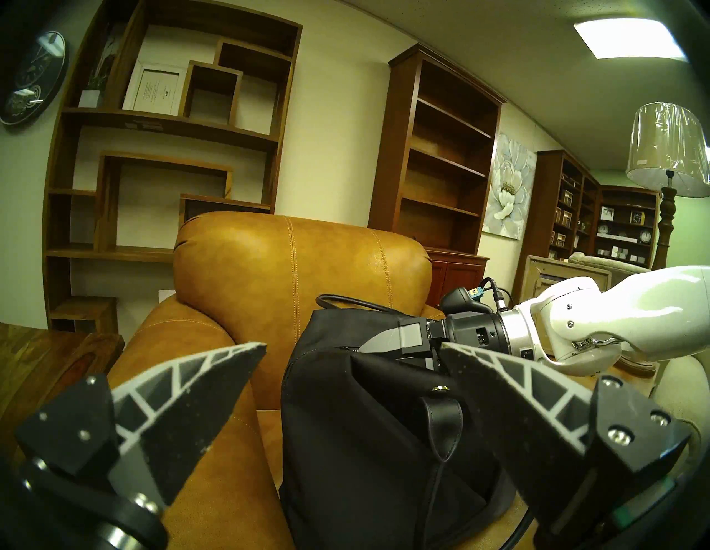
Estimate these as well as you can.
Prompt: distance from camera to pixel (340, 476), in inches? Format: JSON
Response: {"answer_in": 9.8}

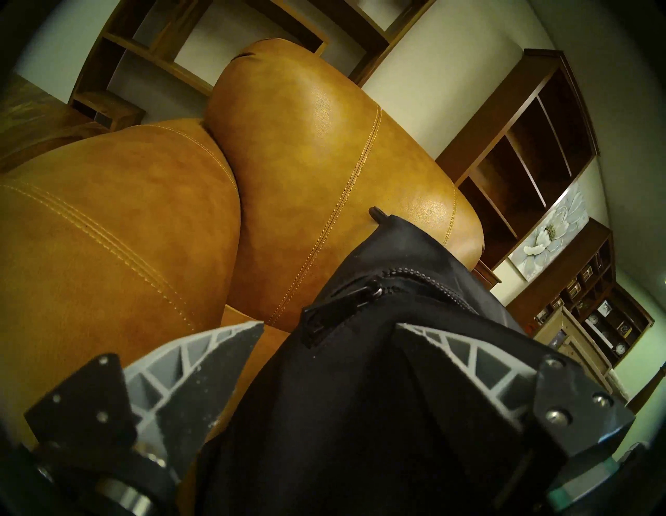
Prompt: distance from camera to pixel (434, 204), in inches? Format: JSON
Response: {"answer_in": 22.0}

